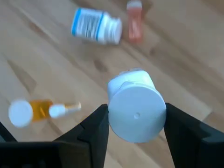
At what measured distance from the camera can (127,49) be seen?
28.3cm

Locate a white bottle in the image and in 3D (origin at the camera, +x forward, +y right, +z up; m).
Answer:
(136, 112), at (0.098, 0.016, -0.018)

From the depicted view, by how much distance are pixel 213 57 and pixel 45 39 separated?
332 mm

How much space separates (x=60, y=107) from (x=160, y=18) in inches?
9.18

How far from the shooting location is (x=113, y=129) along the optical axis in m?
0.101

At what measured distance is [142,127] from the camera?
0.099 m

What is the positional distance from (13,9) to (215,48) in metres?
0.436

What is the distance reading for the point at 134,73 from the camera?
0.393 feet

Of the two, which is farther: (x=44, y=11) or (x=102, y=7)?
(x=44, y=11)

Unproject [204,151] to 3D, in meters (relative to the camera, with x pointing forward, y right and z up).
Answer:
(0.056, 0.036, -0.027)

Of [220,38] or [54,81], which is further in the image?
[54,81]

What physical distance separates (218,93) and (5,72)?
0.448 m

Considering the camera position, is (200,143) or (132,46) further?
(132,46)

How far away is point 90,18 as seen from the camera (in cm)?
26.4

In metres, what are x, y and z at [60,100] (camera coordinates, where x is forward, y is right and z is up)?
(0.321, -0.106, -0.033)

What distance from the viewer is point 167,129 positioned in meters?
0.090

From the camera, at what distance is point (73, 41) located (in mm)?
317

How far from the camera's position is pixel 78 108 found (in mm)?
307
